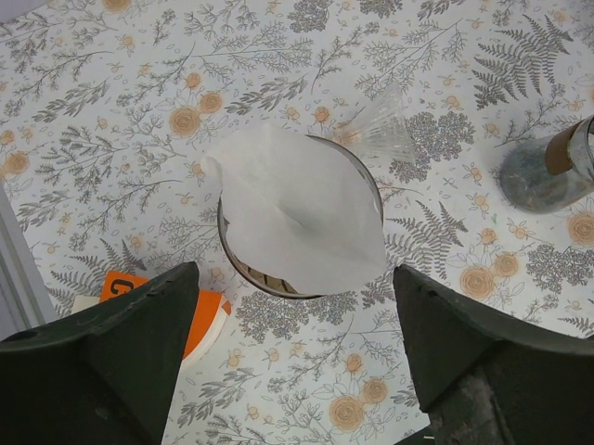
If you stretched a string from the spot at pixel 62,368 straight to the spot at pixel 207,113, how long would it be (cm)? 43.7
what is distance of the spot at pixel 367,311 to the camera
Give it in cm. 42.6
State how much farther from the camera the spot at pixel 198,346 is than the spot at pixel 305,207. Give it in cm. 16.2
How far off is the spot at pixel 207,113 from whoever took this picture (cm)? 46.1
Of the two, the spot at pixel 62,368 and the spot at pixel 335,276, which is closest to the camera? spot at pixel 62,368
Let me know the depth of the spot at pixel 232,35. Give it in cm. 47.3
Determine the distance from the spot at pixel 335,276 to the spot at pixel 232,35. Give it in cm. 39.7
